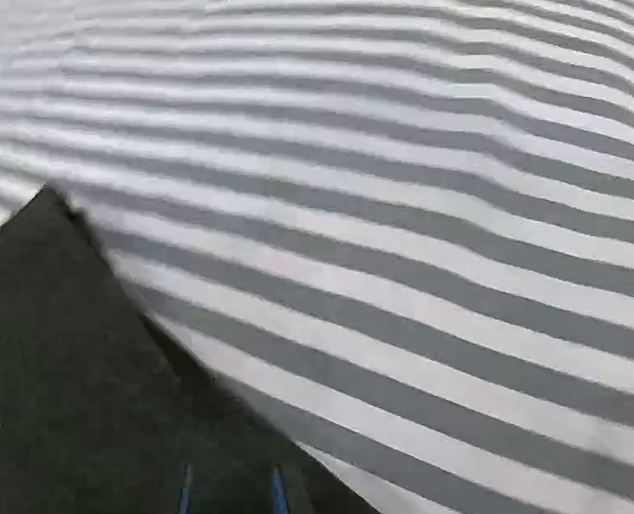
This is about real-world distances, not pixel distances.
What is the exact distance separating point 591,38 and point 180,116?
180mm

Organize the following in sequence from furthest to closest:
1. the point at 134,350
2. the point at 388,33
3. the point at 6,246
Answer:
the point at 388,33
the point at 6,246
the point at 134,350

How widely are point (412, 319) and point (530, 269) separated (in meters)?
0.038

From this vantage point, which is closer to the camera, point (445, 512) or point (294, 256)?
point (445, 512)

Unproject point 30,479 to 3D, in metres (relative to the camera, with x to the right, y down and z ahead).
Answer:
(-0.094, 0.072, 0.134)

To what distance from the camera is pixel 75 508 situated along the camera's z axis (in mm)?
124

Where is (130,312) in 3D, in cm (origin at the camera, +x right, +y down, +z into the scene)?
(-5.8, 1.6, 14.7)

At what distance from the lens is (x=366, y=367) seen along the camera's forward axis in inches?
5.25

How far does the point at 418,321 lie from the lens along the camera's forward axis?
5.35 inches

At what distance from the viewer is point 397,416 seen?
0.125 metres

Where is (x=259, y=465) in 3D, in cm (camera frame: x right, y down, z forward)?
(-1.4, 5.5, 12.3)

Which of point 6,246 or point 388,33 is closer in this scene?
point 6,246

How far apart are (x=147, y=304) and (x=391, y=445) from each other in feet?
0.297

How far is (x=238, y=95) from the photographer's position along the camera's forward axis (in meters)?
0.198

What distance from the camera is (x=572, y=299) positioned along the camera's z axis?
0.420ft

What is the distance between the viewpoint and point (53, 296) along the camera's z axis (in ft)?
0.500

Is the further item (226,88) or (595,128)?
(226,88)

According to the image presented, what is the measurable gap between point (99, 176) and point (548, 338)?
178mm

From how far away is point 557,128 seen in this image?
15.7 cm

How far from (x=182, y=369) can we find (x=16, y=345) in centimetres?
6.6

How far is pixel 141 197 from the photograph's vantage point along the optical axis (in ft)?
0.599

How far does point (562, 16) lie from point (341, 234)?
15.0cm

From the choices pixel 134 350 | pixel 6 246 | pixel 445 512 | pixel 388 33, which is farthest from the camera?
pixel 388 33
